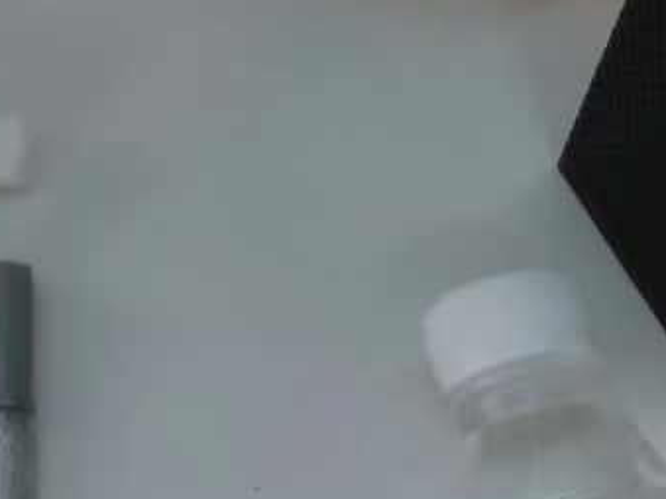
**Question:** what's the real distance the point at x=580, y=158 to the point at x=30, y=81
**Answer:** Taking depth into account, the point at x=580, y=158 and the point at x=30, y=81 are 5.0 inches apart.

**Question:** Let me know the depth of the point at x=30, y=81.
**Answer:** Along the camera's viewing axis, the point at x=30, y=81 is 11.1 inches out.

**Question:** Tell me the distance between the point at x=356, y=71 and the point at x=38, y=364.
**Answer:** Going straight from the point at x=356, y=71 to the point at x=38, y=364 covers 3.9 inches.

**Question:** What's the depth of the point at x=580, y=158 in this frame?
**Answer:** By my estimate, the point at x=580, y=158 is 10.0 inches from the camera.

